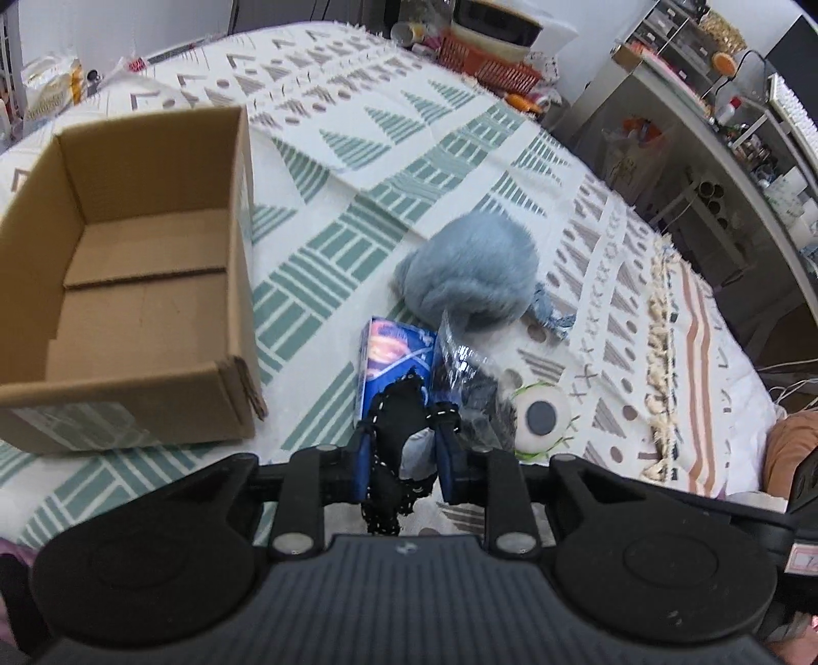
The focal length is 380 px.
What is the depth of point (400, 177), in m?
0.35
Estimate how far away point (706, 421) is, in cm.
35.3
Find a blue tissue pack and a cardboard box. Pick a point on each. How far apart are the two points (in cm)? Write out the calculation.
Blue tissue pack: at (393, 349), depth: about 23.6 cm
Cardboard box: at (129, 338), depth: about 19.9 cm
Difference in the image plane: about 17.1 cm
Depth difference = 23.6 - 19.9 = 3.7 cm
Straight-line distance = sqrt(difference in the image plane^2 + depth difference^2) = sqrt(17.1^2 + 3.7^2) = 17.5 cm
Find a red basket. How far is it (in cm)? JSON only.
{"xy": [458, 56], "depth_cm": 52.5}
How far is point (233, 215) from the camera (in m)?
0.15
